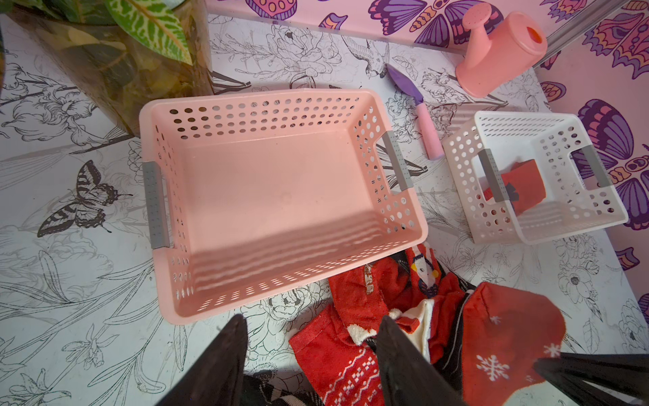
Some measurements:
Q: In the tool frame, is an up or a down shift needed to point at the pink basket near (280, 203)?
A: Down.
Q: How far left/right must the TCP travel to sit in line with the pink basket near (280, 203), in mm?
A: Left 47 millimetres.
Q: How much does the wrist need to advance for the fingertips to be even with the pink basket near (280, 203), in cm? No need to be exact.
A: 22 centimetres.
